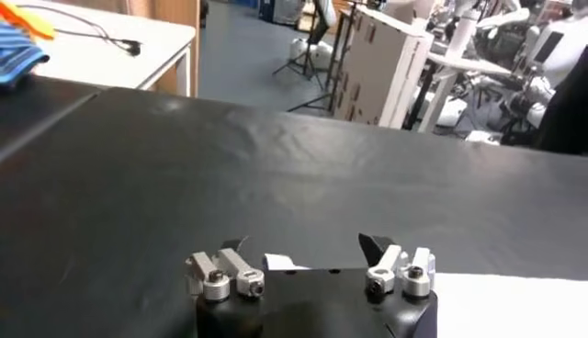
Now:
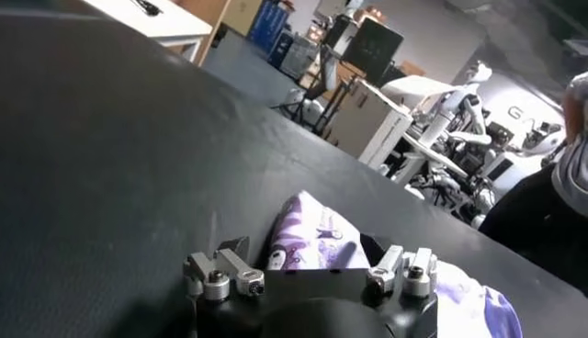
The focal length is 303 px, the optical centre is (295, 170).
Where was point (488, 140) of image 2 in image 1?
[526, 15]
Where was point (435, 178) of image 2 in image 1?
[473, 82]
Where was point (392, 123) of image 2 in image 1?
[412, 50]
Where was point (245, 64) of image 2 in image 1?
[239, 32]
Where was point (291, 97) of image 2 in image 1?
[296, 49]
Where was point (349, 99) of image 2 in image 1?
[357, 35]
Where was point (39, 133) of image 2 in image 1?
[96, 284]
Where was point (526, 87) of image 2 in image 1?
out of view
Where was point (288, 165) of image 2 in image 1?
[323, 181]
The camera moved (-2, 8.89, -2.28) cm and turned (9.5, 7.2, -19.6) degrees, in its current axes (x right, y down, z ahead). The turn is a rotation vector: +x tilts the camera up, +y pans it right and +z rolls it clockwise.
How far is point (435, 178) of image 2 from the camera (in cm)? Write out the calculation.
Match in image 1: (473, 82)
Lens distortion: small
Without the rotation = (473, 82) rotated by (-9.5, -7.2, 19.6) degrees = (432, 190)
Shift in y = 190 - 178 = 12 px
Pixels from centre = 190 - 170 = 20 px
Depth = (focal length · move down - pixels from centre · move ahead) / shift = (303 · 8.89 - 20 · (-2.28)) / 12 = (2693.67 - (-45.6)) / 12 = 2739.27 / 12 = 228.3 cm
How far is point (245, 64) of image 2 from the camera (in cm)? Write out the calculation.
Match in image 1: (239, 32)
Lens distortion: small
Without the rotation = (239, 32) rotated by (-9.5, -7.2, 19.6) degrees = (244, 70)
Shift in y = 70 - 64 = 6 px, too small to triangulate
Estimated depth ≈ 498.6 cm
